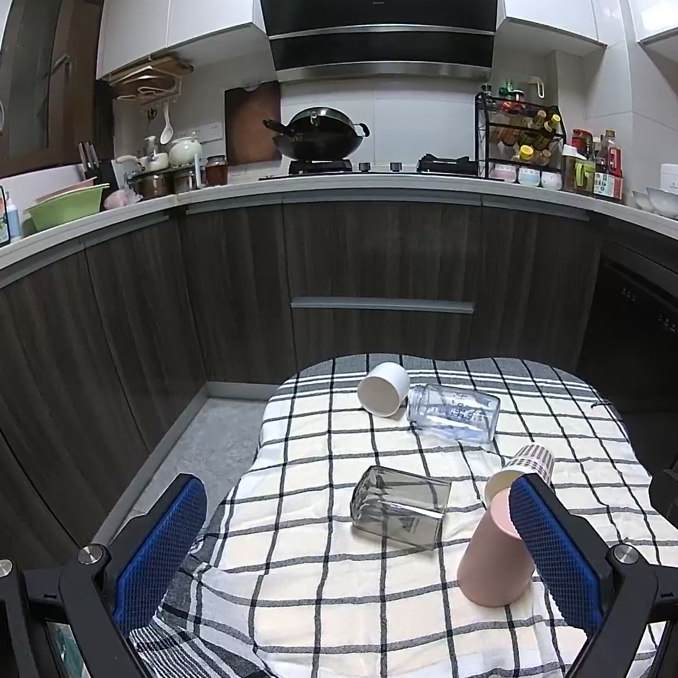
Would the pink cup at [497, 567] need a longer hook than the white cup at [383, 390] to pull it in to the camera?
No.
Does the white cup at [383, 390] miss out on being the more distant of it and the pink cup at [497, 567] from the lens?
No.
Which side of the photo, top or bottom, should a crop start from so that the white cup at [383, 390] disappears before the pink cup at [497, 567]?
Top.
If things can only be pushed leftward in the camera's view, which of the pink cup at [497, 567] or the white cup at [383, 390] should be pushed to widen the gap between them?
The white cup.
